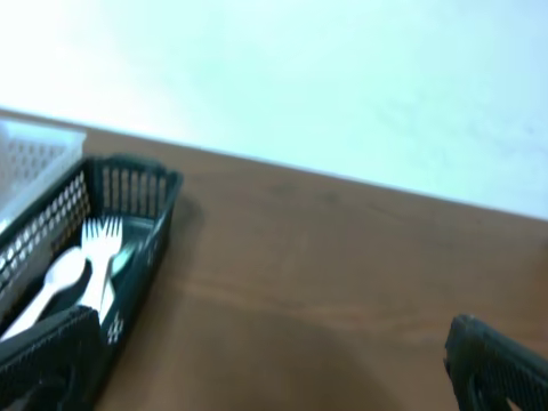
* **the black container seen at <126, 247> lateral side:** left
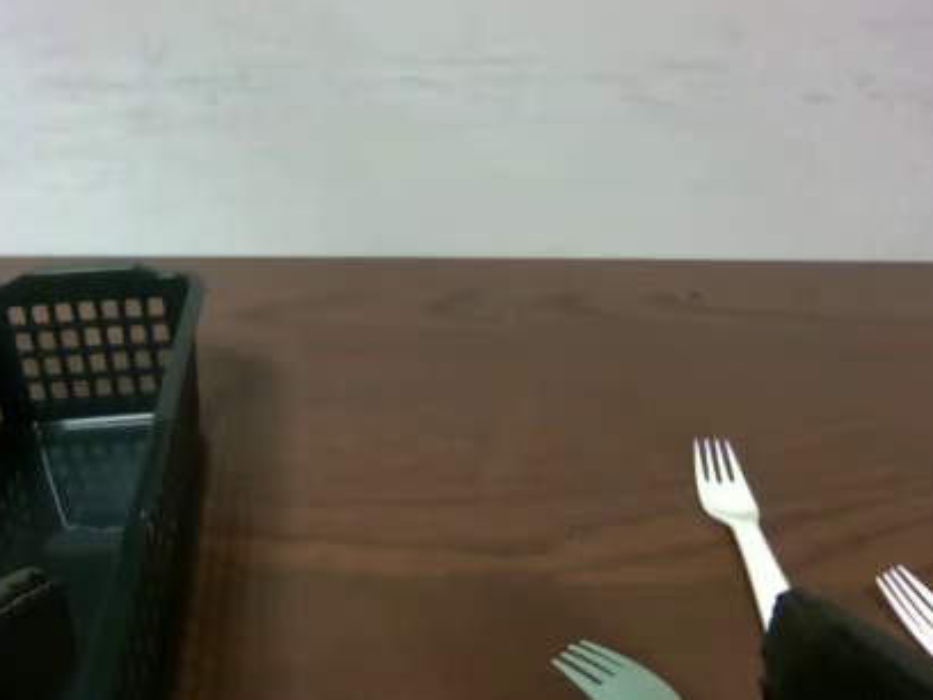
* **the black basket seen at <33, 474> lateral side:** left
